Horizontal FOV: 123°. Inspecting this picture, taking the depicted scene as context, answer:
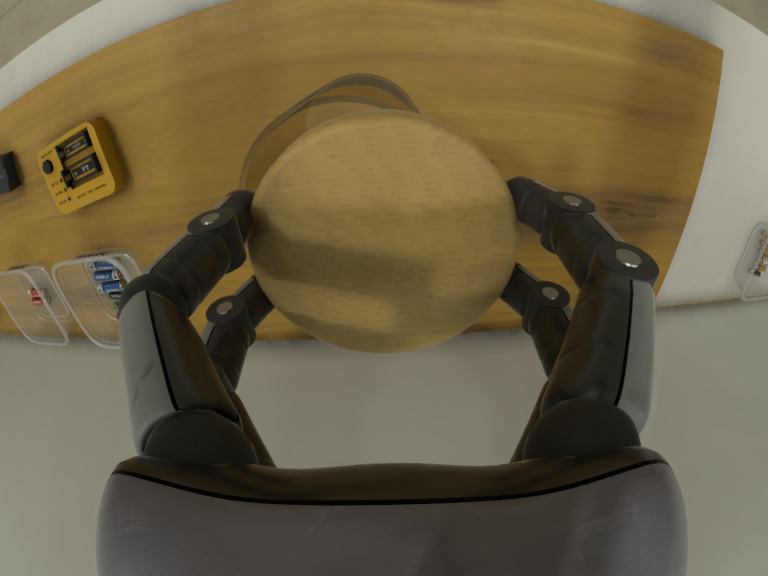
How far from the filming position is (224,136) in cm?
28.5

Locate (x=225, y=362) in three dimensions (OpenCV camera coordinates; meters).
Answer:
(-0.051, 0.024, 0.106)

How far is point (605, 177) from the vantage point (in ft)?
1.014

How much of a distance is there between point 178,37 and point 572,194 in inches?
12.92

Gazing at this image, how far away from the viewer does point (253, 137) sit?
0.288 meters

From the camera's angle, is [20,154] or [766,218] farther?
[766,218]

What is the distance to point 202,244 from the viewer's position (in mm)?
91

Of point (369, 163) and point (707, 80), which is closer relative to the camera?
point (369, 163)

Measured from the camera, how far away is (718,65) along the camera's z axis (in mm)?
212

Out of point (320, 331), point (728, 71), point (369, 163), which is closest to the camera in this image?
point (369, 163)

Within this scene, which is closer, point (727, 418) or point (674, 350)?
point (727, 418)

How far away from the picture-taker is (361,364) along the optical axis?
1.339 feet

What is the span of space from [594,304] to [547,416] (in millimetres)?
28

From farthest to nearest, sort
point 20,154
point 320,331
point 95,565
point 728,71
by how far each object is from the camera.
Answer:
1. point 20,154
2. point 728,71
3. point 95,565
4. point 320,331

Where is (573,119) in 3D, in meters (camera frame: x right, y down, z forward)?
(0.176, -0.156, 0.276)

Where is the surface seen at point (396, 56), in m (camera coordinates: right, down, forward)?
(0.010, -0.188, 0.249)

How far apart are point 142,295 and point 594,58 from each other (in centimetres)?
36.2

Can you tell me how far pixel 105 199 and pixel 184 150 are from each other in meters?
0.130

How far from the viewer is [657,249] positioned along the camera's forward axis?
1.183 feet

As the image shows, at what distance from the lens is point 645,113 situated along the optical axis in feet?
0.861

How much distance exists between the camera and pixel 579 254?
8.3 cm

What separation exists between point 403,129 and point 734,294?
72.4 centimetres
